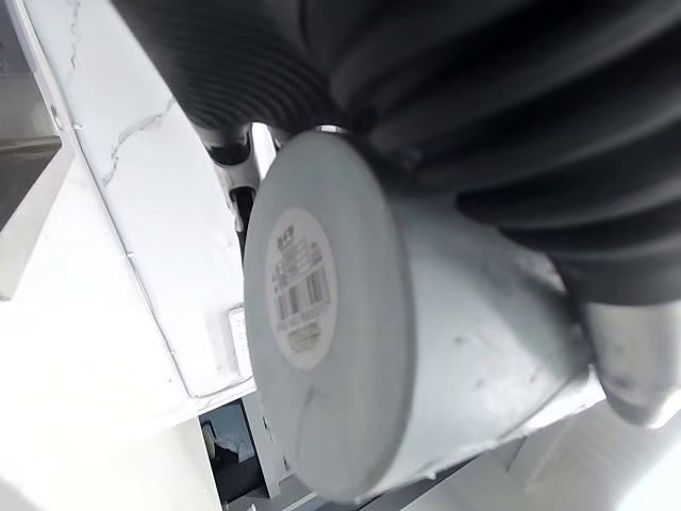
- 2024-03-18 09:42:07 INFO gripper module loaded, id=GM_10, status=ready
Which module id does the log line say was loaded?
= The log line says the loaded module id is GM_10.
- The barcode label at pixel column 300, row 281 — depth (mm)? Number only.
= 88
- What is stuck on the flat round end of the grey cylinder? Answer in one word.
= Label
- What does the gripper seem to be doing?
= Holding a grey cylindrical container
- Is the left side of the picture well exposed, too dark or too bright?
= Too bright
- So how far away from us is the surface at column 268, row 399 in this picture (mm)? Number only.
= 107
